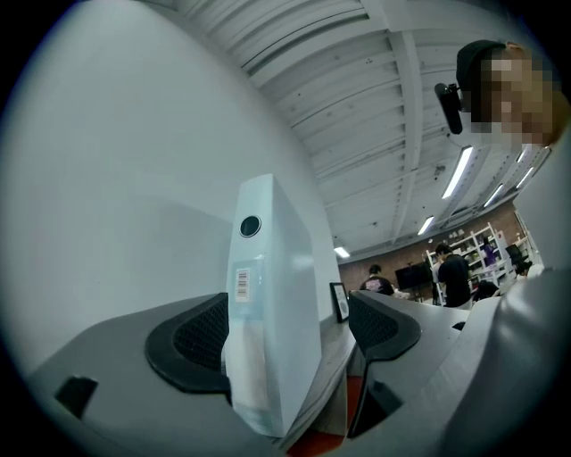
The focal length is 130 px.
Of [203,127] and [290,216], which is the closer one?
[290,216]

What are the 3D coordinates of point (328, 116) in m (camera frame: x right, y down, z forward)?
(0.413, -1.135, 1.108)

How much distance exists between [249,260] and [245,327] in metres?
0.07

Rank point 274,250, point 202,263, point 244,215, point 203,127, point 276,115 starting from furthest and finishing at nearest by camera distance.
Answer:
1. point 276,115
2. point 203,127
3. point 202,263
4. point 244,215
5. point 274,250

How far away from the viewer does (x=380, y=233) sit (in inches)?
143.92

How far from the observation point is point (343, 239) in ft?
12.49

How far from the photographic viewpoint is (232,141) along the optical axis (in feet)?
1.13

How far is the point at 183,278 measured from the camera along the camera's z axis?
0.510 ft

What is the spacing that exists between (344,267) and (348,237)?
1.81 meters

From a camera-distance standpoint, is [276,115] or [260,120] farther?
[276,115]

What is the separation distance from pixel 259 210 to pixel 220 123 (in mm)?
368

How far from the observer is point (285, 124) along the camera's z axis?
1.03 metres

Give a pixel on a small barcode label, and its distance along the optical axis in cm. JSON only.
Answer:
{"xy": [242, 285], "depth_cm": 12.5}

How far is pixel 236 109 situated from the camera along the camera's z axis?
41.8cm

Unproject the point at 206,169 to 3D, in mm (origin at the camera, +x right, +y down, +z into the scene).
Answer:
(-171, -124, 246)

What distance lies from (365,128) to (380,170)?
30.66 inches

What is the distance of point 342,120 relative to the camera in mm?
1140

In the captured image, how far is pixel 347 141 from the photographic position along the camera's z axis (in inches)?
52.99
